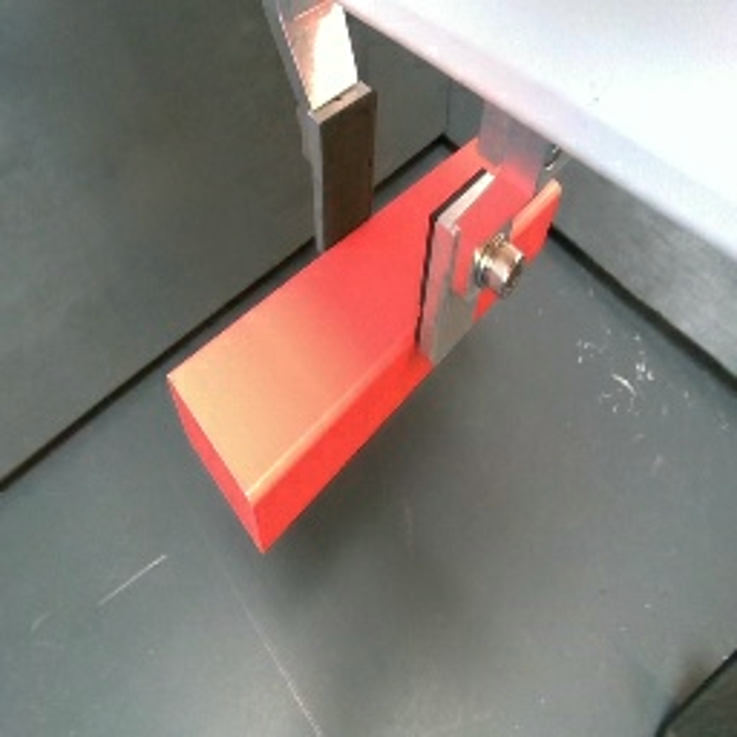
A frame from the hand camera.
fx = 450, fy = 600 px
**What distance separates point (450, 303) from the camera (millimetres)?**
134

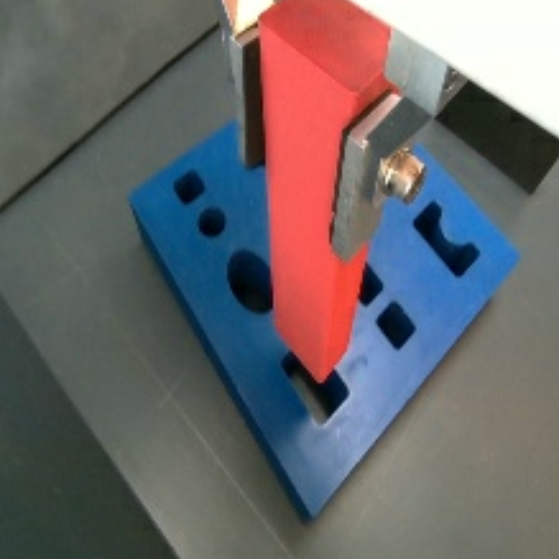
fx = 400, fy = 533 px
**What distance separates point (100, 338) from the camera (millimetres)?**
329

